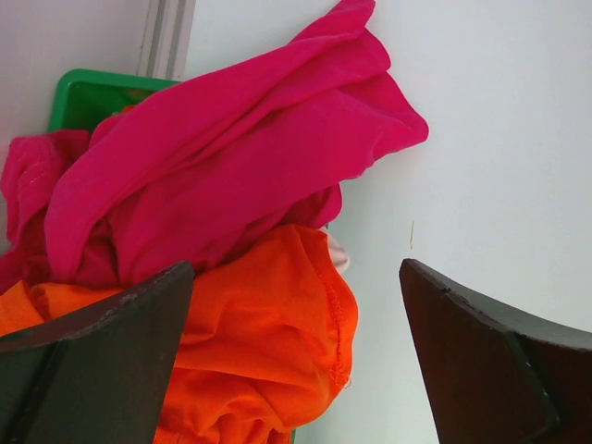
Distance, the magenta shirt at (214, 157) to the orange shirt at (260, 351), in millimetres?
roughly 129 millimeters
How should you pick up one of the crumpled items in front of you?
Pinch a raised fold and lift slowly
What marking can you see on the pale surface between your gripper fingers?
There is a short, thin dark line on the pale surface.
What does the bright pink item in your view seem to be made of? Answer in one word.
Fabric
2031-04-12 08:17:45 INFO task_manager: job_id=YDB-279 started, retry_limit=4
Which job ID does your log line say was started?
YDB-279
